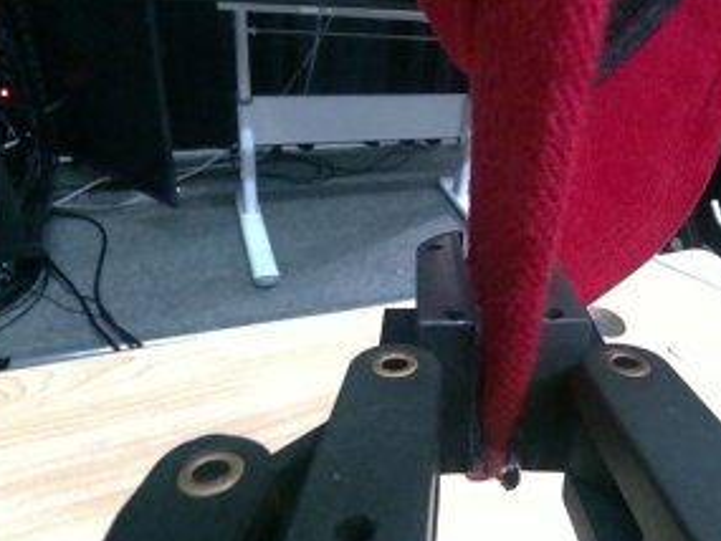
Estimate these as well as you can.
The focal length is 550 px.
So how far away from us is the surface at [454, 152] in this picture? 234.5cm
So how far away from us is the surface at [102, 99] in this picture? 155.4cm
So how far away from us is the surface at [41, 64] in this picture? 167.1cm
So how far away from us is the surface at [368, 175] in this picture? 209.4cm
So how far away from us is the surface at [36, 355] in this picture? 127.4cm
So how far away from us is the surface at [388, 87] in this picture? 183.2cm
